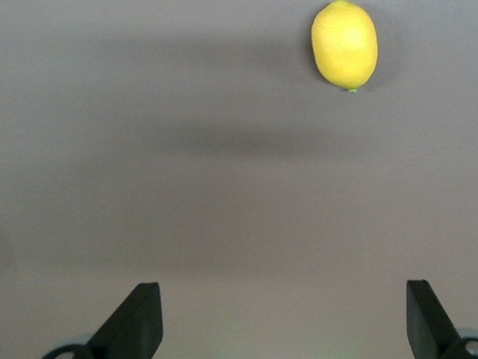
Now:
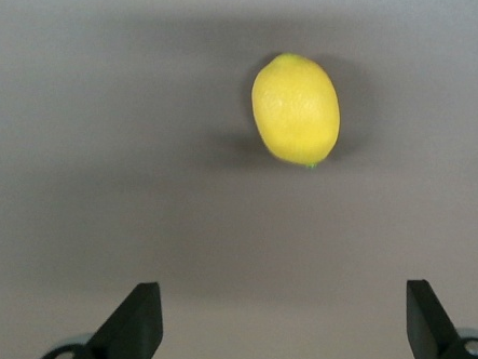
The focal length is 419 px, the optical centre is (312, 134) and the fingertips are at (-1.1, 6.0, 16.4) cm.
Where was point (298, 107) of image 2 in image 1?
[350, 38]
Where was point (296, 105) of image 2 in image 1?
[348, 36]
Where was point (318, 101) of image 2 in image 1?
[364, 35]
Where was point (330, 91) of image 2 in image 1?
[373, 29]
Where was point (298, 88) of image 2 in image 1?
[350, 23]
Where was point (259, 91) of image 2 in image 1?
[320, 26]
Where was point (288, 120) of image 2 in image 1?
[342, 47]
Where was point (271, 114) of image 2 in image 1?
[329, 42]
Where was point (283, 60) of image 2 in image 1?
[338, 3]
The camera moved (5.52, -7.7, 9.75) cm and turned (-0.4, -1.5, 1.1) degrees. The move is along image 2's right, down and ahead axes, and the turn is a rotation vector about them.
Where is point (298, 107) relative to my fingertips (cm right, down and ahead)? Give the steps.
In image 1: (350, 38)
Lens distortion: small
Without the rotation = (350, 38) rotated by (0.4, 1.5, -1.1) degrees = (359, 34)
Shift in y = 34 - 107 = -73 px
Pixels from centre = 34 - 134 = -100 px
Depth = (focal length * move down - pixels from centre * move ahead) / shift = (419 * (-7.7) - (-100) * 9.75) / (-73) = (-3226.3 - (-975)) / (-73) = -2251.3 / (-73) = 30.8 cm
Right of the camera = (x - centre x) * depth / focal length = (298 - 312) * 30.8 / 419 = -1.0 cm
Down from the camera = (y - centre y) * depth / focal length = (107 - 134) * 30.8 / 419 = -2.0 cm
From the fingertips = (right, down, depth) - fingertips = (-1.0, -2.0, 30.8) - (-1.1, 6.0, 16.4) = (0.1, -8.0, 14.4) cm
Between the fingers? no
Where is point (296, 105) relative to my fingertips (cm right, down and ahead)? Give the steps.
In image 1: (348, 36)
Lens distortion: small
Without the rotation = (348, 36) rotated by (0.4, 1.5, -1.1) degrees = (357, 32)
Shift in y = 32 - 105 = -73 px
Pixels from centre = 32 - 134 = -102 px
Depth = (focal length * move down - pixels from centre * move ahead) / shift = (419 * (-7.7) - (-102) * 9.75) / (-73) = (-3226.3 - (-994.5)) / (-73) = -2231.8 / (-73) = 30.6 cm
Right of the camera = (x - centre x) * depth / focal length = (296 - 312) * 30.6 / 419 = -1.2 cm
Down from the camera = (y - centre y) * depth / focal length = (105 - 134) * 30.6 / 419 = -2.1 cm
From the fingertips = (right, down, depth) - fingertips = (-1.2, -2.1, 30.6) - (-1.1, 6.0, 16.4) = (-0.1, -8.1, 14.2) cm
Between the fingers? no
